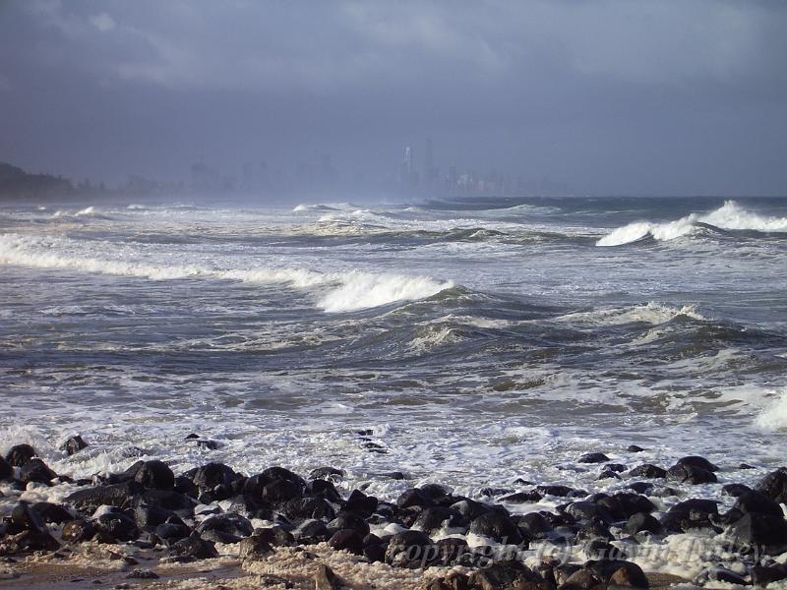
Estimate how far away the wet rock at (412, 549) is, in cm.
459.0
